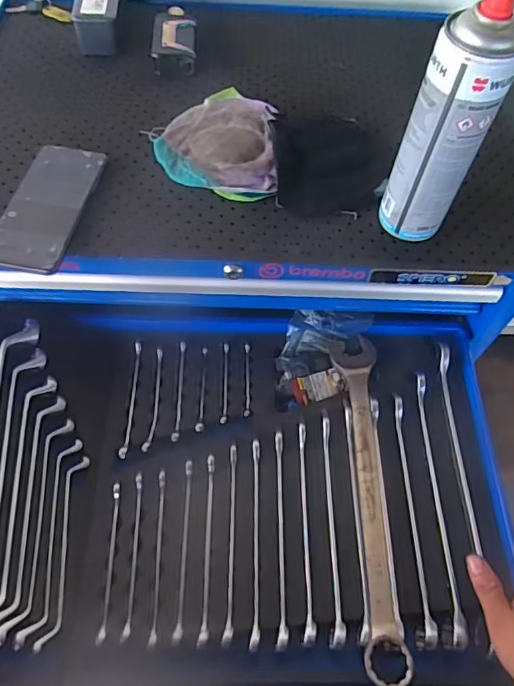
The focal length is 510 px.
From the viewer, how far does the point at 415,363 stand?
62.8 cm

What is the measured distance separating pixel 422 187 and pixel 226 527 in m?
0.387

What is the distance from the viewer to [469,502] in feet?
1.779

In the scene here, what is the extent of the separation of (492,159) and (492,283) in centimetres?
15.2

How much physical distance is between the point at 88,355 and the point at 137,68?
0.366 meters

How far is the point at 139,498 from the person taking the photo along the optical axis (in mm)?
539

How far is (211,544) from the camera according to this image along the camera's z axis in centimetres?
51.9

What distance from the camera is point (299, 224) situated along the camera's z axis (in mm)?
528

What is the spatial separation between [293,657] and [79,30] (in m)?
0.738

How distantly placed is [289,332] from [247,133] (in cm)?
23.5

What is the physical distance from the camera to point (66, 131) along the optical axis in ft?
1.916

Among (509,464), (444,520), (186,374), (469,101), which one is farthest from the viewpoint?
(509,464)

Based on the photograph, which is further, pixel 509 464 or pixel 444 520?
pixel 509 464

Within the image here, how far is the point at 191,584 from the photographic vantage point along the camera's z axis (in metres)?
0.501

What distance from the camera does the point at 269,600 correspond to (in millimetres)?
497

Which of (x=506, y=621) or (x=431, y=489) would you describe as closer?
(x=506, y=621)

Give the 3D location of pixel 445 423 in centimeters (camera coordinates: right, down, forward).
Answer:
(21.9, 9.3, 58.6)

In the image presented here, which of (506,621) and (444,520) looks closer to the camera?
(506,621)

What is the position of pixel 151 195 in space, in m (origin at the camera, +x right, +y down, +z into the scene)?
(-0.113, -0.158, 0.540)

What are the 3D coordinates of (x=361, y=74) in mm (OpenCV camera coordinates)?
(136, -348, 659)

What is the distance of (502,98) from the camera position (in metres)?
0.392

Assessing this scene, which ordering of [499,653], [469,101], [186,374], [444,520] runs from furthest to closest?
[186,374] → [444,520] → [499,653] → [469,101]

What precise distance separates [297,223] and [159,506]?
1.087ft
